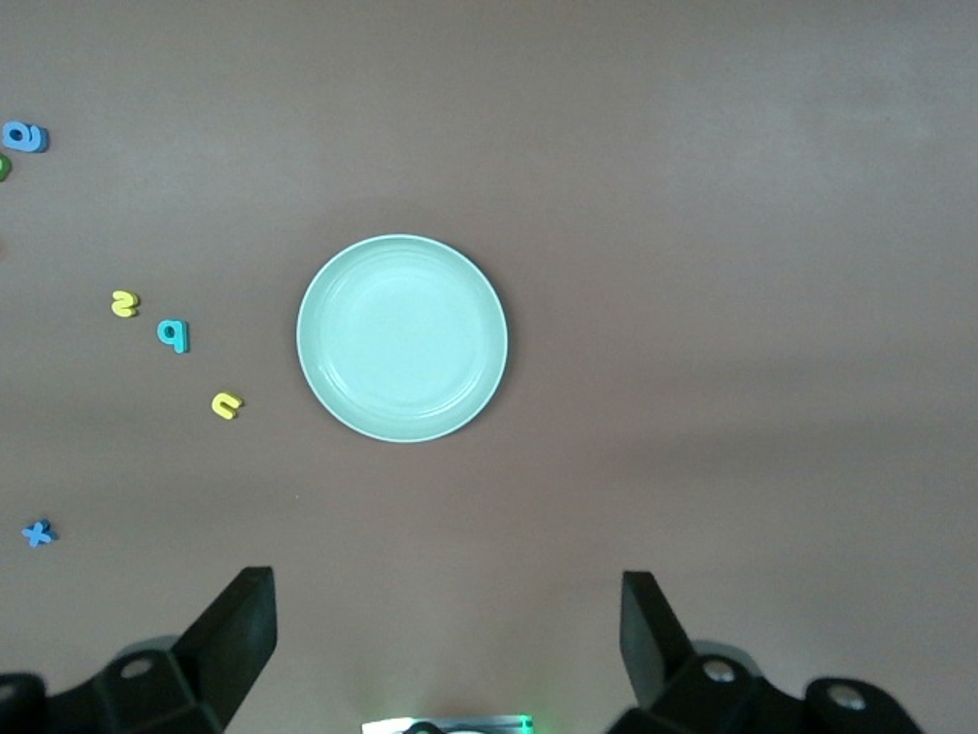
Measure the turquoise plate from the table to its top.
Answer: 1.7 cm
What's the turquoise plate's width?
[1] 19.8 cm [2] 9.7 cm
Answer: 1
